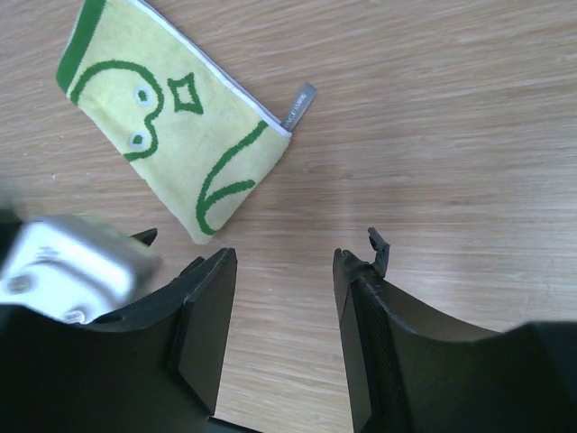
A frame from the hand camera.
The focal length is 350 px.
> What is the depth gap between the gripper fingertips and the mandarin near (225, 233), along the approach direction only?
Not in view
> On which side, left or right, of the fingers is the towel near (176, 126)?
Left
